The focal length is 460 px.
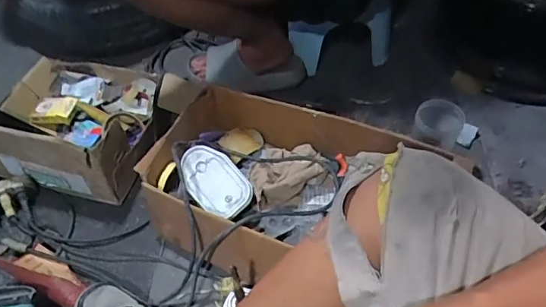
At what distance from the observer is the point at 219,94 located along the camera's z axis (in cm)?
86.4

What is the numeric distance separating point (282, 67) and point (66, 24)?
529 mm

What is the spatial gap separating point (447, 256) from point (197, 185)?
49.4cm

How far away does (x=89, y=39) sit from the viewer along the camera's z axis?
1.12m

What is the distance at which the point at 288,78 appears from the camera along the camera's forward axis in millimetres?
1030

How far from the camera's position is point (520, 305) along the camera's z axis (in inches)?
12.93

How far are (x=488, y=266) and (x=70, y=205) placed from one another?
747mm

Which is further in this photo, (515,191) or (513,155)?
(513,155)

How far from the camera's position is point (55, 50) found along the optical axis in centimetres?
112.9

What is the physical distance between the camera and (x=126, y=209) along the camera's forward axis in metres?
0.88

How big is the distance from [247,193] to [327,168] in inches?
5.81

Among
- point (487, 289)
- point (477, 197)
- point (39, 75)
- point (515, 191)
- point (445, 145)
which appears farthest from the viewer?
point (39, 75)

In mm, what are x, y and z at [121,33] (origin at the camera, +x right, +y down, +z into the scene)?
(-366, -292, 1111)

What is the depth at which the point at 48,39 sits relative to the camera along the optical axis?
1111mm

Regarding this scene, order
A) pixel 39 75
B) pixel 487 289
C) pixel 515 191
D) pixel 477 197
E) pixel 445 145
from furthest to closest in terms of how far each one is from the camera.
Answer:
pixel 39 75 > pixel 445 145 > pixel 515 191 > pixel 477 197 > pixel 487 289

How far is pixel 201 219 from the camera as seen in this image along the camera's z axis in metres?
0.71

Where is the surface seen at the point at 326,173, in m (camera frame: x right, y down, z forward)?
(0.093, 0.035, 0.814)

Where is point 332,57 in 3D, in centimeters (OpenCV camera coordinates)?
(12.9, -21.1, 102.6)

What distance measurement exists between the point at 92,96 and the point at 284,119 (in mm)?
442

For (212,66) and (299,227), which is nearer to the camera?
(299,227)

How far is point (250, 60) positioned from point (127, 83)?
288 mm

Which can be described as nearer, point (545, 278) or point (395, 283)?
point (545, 278)

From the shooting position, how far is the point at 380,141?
0.81 metres
